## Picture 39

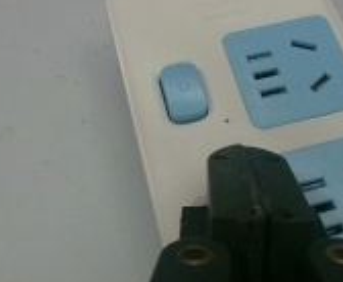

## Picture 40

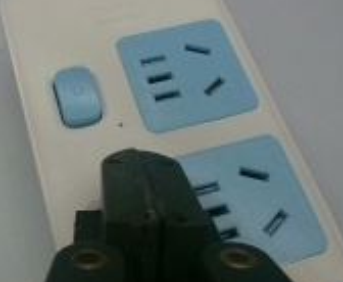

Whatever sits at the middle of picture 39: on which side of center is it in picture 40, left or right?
left
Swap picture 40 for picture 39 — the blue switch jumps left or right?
right
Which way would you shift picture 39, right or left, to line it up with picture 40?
left
